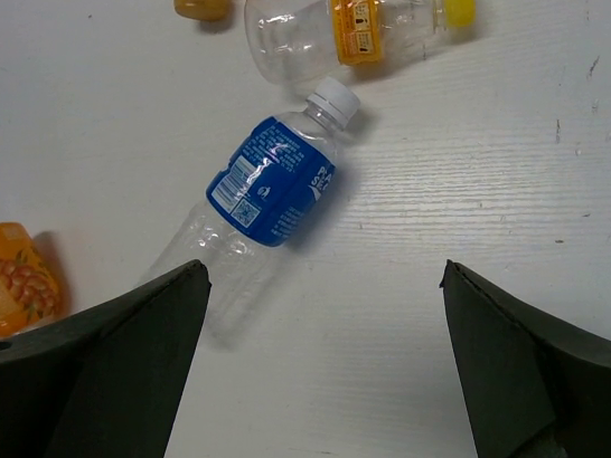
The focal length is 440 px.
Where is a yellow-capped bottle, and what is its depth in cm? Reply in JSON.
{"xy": [310, 27], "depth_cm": 28.8}
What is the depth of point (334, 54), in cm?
29.8
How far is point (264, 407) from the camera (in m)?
0.32
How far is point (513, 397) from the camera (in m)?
0.09
